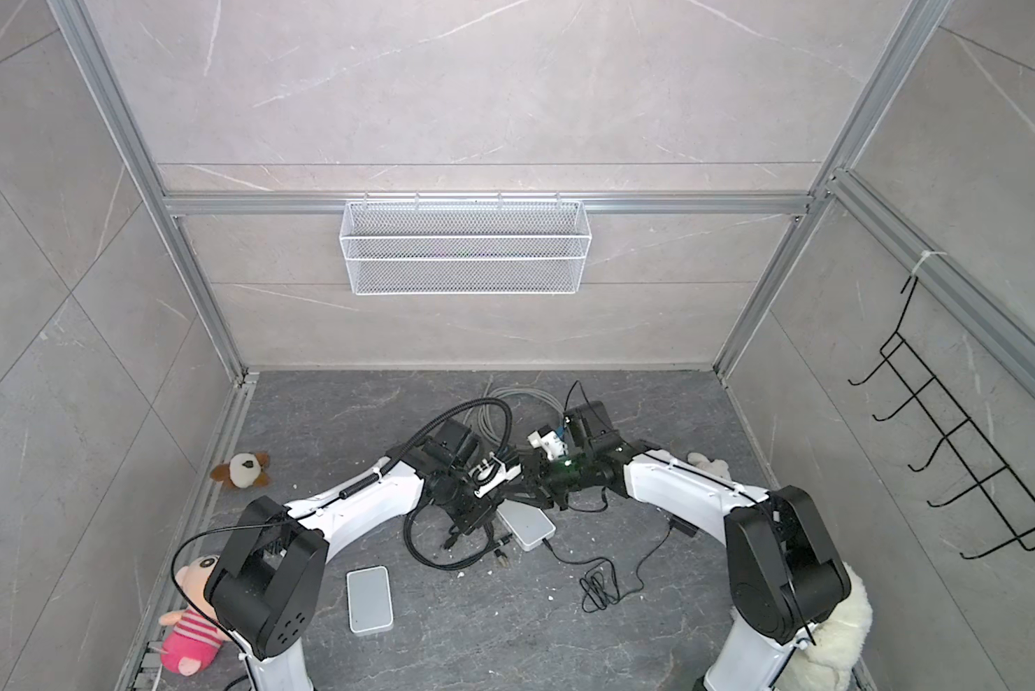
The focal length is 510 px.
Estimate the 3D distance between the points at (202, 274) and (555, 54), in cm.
78.4
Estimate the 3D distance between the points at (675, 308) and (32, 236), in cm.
115.3
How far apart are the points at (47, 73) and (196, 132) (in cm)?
19.5
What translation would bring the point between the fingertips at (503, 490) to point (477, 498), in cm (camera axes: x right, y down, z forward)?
-4.7, -0.2, -9.1
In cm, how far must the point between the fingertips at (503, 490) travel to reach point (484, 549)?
12.6
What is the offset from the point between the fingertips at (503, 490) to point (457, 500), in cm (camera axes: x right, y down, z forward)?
-8.0, -0.4, -12.4
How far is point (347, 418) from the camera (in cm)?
114.8
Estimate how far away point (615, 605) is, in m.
0.875
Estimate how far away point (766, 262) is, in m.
1.058
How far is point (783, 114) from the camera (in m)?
0.845
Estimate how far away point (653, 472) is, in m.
0.640
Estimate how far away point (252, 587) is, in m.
0.487
